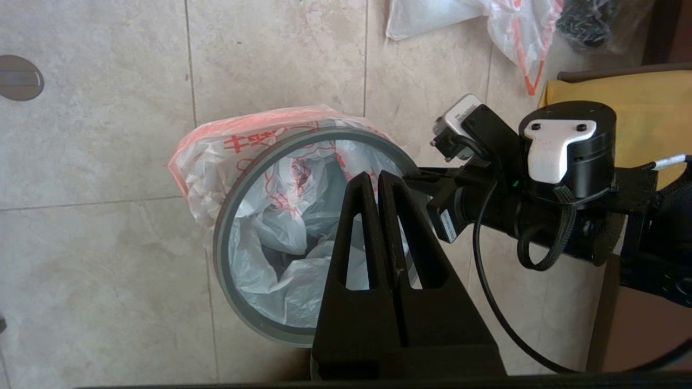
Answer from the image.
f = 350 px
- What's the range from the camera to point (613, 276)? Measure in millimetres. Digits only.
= 1089
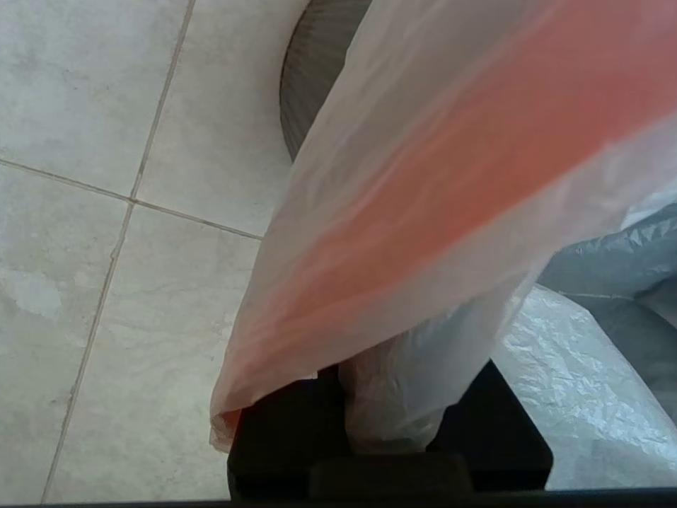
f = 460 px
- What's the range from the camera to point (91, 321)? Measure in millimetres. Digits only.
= 334
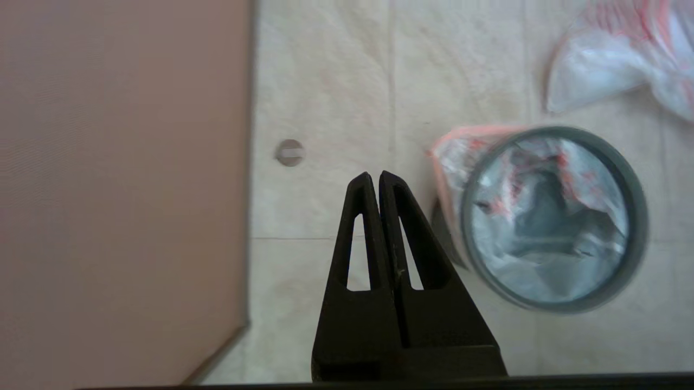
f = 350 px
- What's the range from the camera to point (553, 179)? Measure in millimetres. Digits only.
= 543
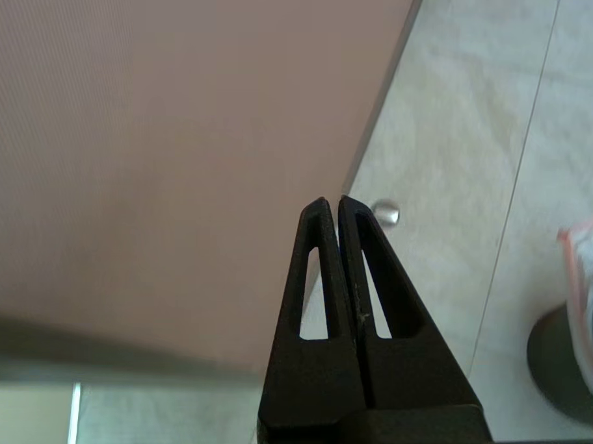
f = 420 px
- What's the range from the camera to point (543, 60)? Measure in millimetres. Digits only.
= 966
